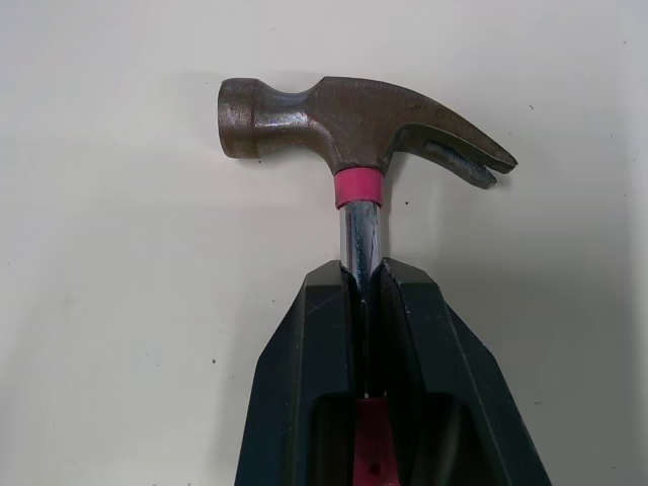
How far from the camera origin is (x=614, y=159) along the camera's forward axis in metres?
0.110

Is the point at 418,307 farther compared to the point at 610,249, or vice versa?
the point at 610,249

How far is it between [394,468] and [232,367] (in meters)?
0.044

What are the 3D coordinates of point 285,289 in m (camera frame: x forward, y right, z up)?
(0.104, -0.010, -0.013)

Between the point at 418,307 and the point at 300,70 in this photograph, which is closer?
the point at 418,307

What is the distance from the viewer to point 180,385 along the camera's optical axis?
9.7 centimetres

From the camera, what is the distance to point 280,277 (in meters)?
0.105

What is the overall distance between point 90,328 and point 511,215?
0.115 metres

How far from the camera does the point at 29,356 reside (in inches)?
3.92

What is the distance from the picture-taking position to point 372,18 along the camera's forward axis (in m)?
0.124

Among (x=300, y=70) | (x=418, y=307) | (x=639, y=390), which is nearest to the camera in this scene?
(x=418, y=307)

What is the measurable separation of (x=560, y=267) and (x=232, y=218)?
3.48 inches

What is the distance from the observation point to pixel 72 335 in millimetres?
101

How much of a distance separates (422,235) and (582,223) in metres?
0.043

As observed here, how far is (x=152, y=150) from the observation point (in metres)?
0.114

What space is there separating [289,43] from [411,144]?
0.171ft

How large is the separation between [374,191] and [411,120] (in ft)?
0.065

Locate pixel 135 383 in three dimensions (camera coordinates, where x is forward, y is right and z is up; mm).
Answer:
(97, -46, -36)

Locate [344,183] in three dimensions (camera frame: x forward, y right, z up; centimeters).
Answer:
(9.8, 0.5, 1.4)

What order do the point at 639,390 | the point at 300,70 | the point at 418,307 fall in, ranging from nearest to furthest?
the point at 418,307 < the point at 639,390 < the point at 300,70

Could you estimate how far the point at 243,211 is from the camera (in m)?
0.110

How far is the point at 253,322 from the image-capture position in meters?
0.101
